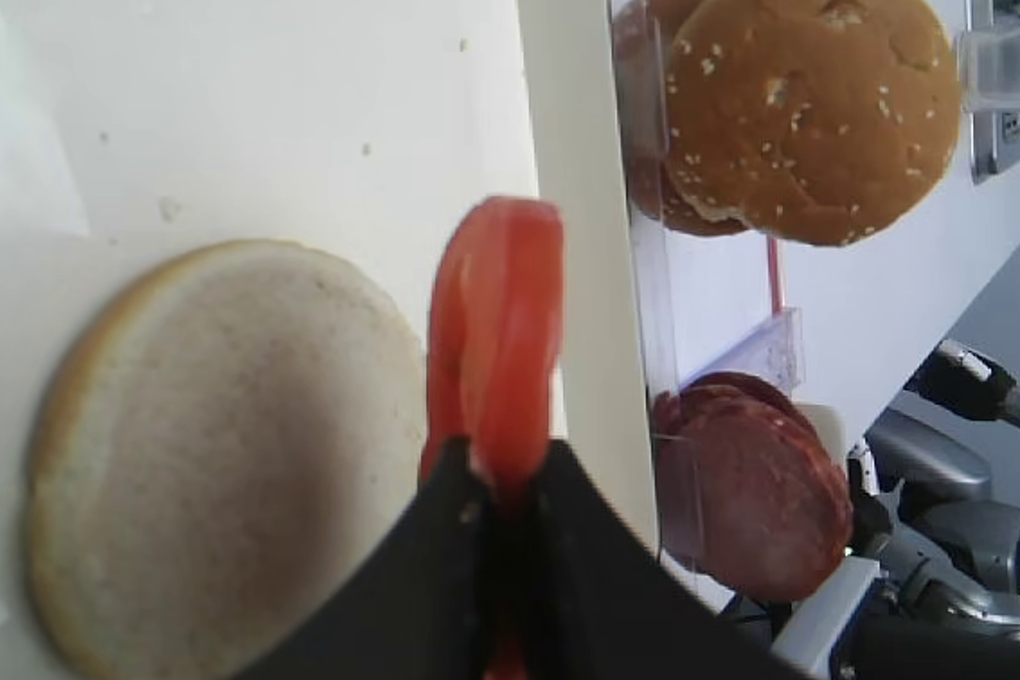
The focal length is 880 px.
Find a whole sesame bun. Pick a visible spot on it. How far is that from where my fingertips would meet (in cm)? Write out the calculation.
Where the fingertips would meet: pixel (510, 500), depth ≈ 12.1 cm
Whole sesame bun: pixel (814, 92), depth ≈ 23.9 cm
Ahead = object depth - fingertip depth = 23.9 - 12.1 = 11.8 cm
Right of the fingertips ≈ 8.3 cm
Down from the fingertips ≈ -8.3 cm
Straight-line distance = √(ahead² + right² + down²) = √(11.8² + 8.3² + (-8.3)²) = 16.6 cm
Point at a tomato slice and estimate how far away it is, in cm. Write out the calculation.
Position in the image: (497, 294)
Opposite edges: (480, 462), (509, 197)
Size in the image = √((509 - 480)² + (462 - 197)²) = 267 px
Physical size ≈ 3.4 cm
Depth = focal length × physical size / size in the image = 880 × 3.4 / 267 = 11.2 cm
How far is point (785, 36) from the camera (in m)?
0.24
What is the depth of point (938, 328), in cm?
69.6
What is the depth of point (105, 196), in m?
0.15
